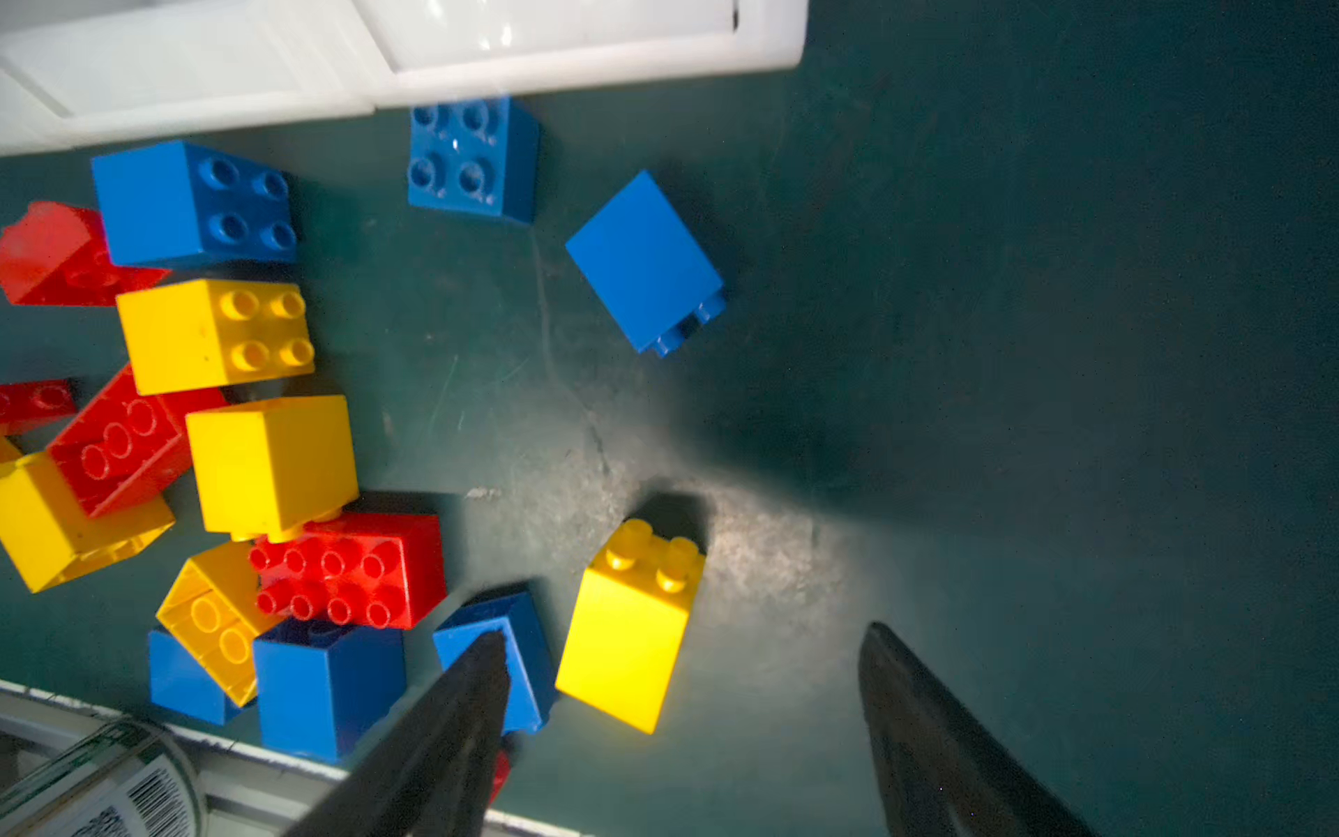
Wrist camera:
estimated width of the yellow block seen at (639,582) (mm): 32
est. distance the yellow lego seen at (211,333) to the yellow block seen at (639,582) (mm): 156
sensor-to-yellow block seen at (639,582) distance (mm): 137
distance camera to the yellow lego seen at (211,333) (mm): 151
